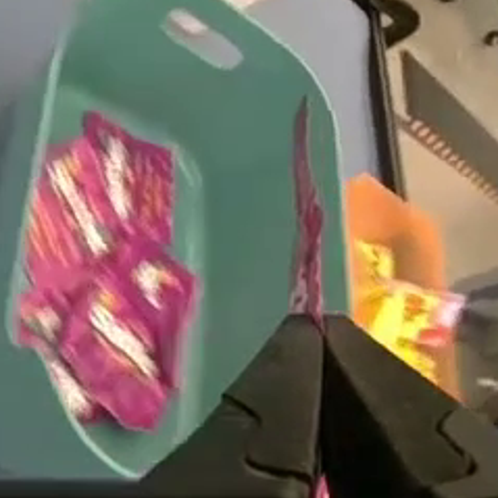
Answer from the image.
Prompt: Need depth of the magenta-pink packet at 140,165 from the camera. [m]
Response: 0.459 metres

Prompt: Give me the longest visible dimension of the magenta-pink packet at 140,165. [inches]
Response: 3.3 inches

